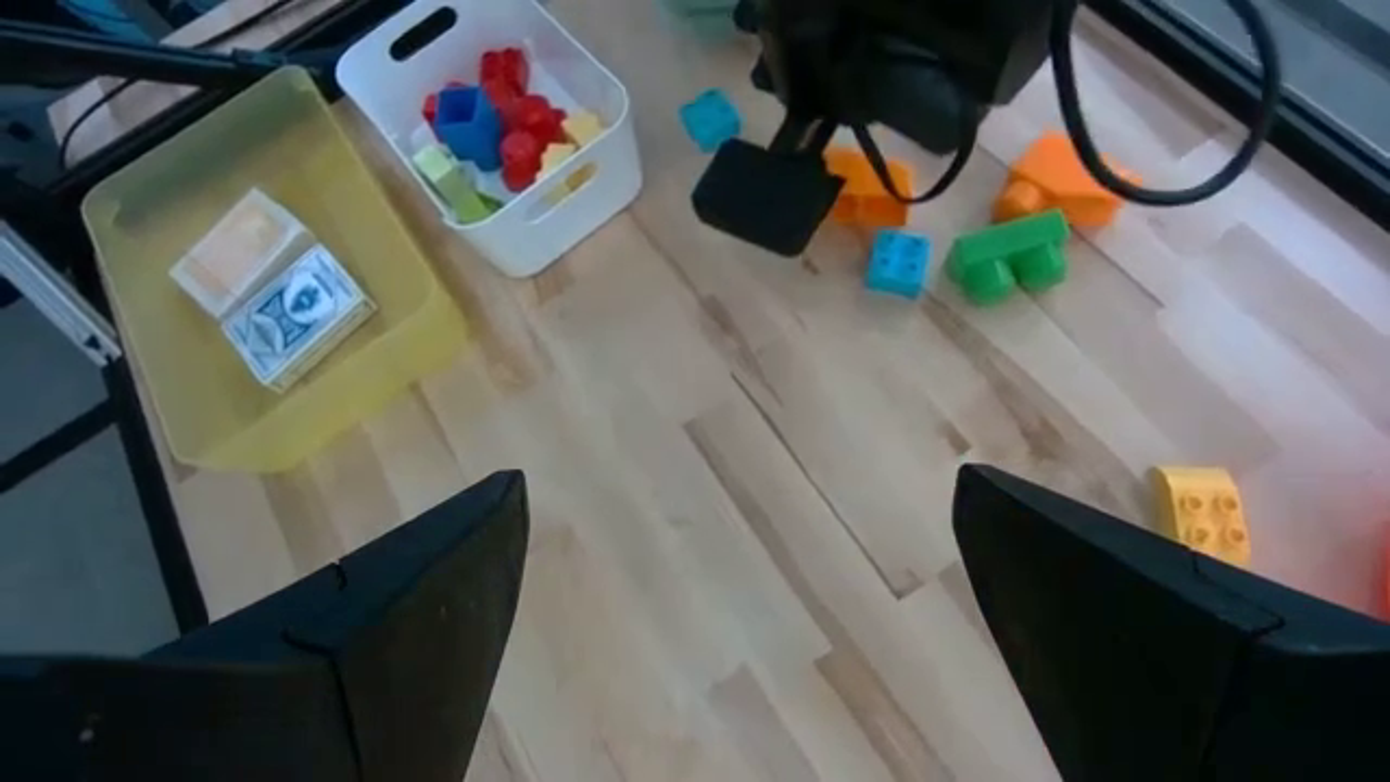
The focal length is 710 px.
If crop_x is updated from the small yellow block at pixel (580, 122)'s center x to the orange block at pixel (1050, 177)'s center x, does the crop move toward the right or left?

Right.

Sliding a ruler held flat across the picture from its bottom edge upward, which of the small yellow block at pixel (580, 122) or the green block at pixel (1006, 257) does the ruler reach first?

The green block.

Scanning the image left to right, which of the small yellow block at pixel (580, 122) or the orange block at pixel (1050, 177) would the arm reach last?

The orange block.

